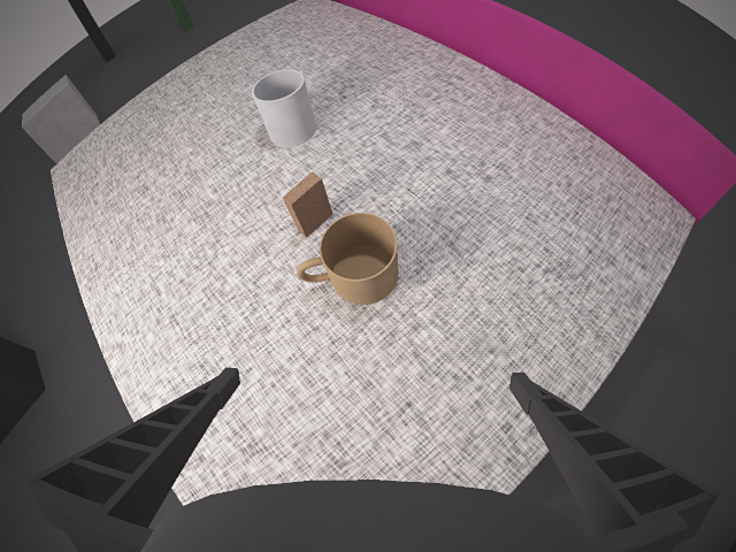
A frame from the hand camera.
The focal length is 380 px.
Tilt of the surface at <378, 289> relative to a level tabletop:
90°
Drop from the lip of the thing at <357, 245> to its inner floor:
75 millimeters
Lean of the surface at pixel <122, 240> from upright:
90°
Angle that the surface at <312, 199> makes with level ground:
90°
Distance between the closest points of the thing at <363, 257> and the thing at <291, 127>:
229 millimeters
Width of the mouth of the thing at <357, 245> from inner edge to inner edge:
87 millimeters
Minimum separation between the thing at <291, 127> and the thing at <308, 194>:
148 millimeters
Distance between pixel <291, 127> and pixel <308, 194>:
179 millimeters
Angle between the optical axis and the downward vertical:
25°
